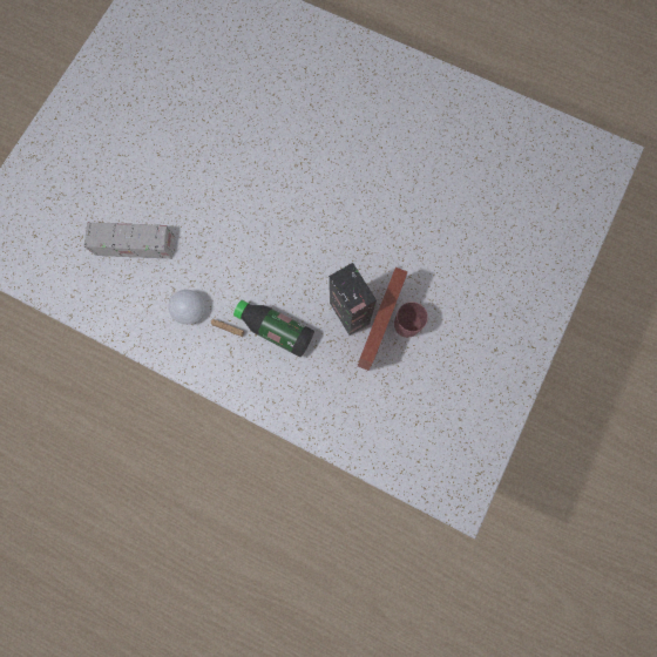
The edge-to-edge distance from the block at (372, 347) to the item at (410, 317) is 0.8cm.
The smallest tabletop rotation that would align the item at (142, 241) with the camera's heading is 83°.
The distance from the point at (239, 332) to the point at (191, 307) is 8.5cm.
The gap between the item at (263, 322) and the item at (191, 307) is 4.9cm.
